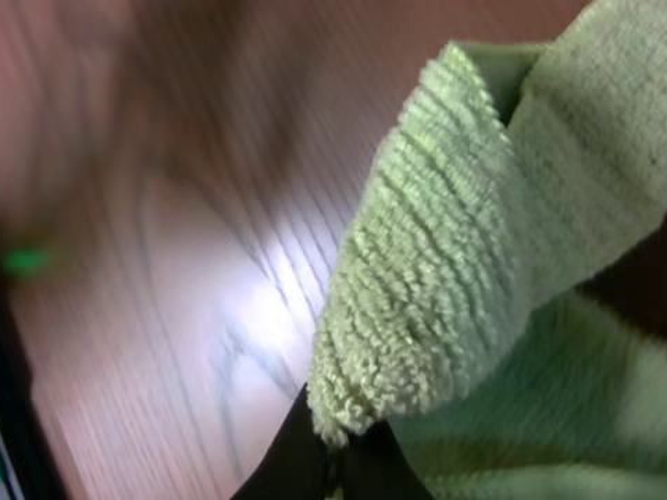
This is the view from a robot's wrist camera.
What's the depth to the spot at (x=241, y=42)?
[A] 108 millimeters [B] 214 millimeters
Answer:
[B] 214 millimeters
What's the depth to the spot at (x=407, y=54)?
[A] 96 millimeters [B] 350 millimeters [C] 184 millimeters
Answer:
[C] 184 millimeters
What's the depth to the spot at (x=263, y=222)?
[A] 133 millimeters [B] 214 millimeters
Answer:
[B] 214 millimeters
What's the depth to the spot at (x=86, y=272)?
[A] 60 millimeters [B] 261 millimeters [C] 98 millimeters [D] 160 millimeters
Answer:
[B] 261 millimeters
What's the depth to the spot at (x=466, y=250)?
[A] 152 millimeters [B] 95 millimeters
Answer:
[B] 95 millimeters
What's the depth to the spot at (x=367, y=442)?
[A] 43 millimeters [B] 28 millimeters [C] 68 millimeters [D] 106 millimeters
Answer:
[C] 68 millimeters
